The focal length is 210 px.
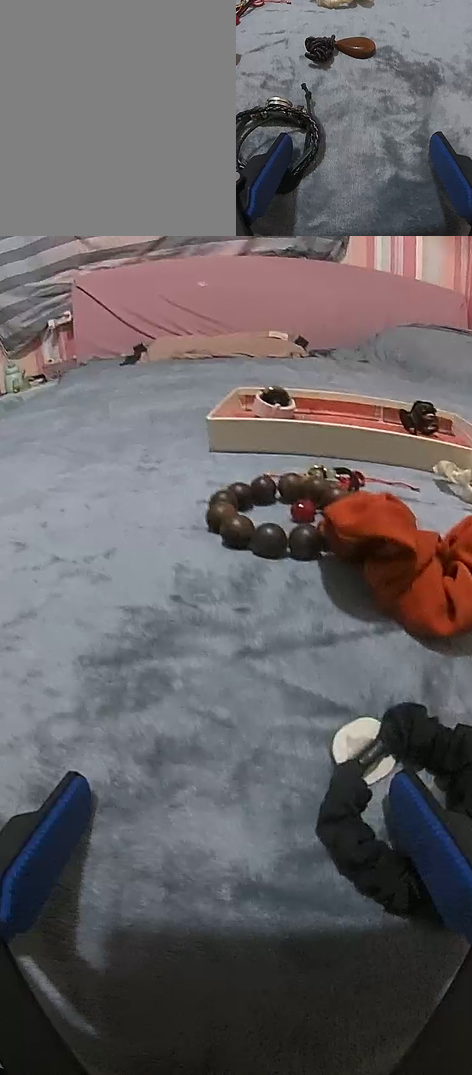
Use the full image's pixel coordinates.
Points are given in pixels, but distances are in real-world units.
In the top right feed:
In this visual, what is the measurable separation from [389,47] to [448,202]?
152mm

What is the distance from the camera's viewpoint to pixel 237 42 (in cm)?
19.8

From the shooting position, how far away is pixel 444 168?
94 mm

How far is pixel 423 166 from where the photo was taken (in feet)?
0.416

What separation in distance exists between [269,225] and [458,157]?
10.7cm

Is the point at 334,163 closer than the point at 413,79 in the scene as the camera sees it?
Yes

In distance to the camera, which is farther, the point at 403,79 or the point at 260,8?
the point at 260,8

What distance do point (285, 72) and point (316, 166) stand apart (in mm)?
90

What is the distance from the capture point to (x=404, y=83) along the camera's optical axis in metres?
0.169

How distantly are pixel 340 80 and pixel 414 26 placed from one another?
122 mm

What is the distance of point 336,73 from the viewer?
17.4cm

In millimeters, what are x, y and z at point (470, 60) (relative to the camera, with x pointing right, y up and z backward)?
(120, 55, -185)

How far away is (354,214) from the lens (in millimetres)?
110

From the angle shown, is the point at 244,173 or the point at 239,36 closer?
the point at 244,173

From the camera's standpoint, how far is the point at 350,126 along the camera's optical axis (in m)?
0.146

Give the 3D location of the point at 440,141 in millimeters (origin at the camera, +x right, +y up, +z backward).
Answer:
(45, -14, -103)

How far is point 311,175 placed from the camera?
12.4 centimetres

